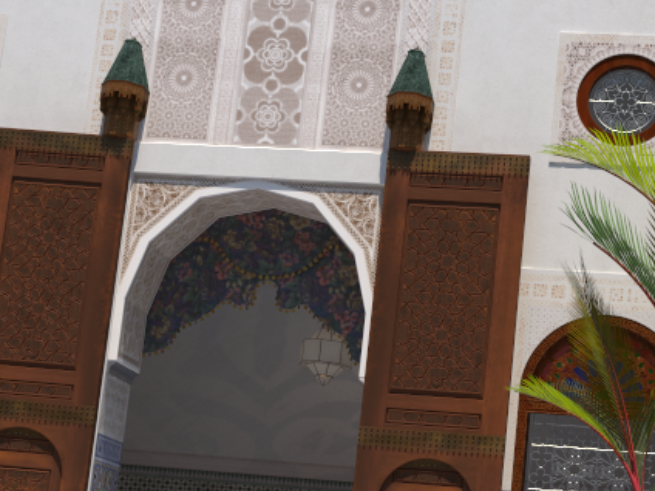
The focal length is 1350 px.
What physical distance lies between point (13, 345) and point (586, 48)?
2613 millimetres

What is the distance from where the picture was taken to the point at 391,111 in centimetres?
557

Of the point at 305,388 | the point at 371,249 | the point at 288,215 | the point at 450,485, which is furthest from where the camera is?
the point at 305,388

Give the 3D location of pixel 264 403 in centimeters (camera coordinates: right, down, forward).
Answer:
(-36, 91, 784)

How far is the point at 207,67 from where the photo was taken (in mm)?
5895

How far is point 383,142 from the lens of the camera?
563 centimetres

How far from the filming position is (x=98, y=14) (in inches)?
239

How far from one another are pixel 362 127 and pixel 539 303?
105 centimetres

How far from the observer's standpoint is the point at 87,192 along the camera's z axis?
18.9 feet

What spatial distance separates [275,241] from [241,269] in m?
0.19

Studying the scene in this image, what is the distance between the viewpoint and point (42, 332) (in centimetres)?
563

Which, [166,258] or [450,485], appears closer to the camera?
[450,485]

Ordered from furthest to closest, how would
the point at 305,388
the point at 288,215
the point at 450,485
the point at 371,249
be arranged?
the point at 305,388 → the point at 288,215 → the point at 371,249 → the point at 450,485

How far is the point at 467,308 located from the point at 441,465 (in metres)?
0.63

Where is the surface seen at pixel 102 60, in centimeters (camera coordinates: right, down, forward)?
(-94, -76, 601)

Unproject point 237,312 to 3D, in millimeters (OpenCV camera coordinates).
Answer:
(-525, 399, 8035)

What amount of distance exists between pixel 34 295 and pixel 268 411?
2.42m

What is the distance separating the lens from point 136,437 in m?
7.95

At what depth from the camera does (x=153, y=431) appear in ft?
26.1

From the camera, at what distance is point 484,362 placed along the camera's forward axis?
5216 mm

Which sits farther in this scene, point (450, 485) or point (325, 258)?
point (325, 258)

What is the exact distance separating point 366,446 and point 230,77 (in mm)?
1691

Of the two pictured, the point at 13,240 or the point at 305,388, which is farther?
the point at 305,388
